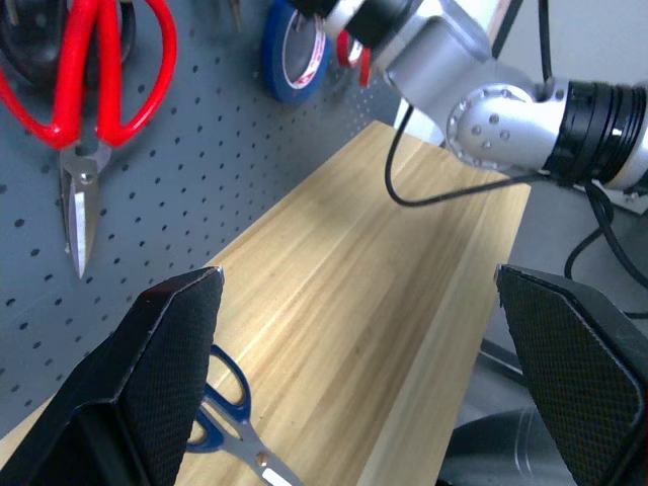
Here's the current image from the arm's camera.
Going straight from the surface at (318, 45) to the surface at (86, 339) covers 34 cm.
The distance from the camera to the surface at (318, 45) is 39 cm.
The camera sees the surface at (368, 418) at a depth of 34 cm.
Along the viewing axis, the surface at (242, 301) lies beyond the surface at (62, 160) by 19 cm.
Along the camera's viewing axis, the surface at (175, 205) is 33 cm out.
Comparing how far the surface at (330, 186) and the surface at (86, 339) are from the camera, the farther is the surface at (330, 186).
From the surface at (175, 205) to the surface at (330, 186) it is 26 cm.
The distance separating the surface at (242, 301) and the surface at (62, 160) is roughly 23 cm.
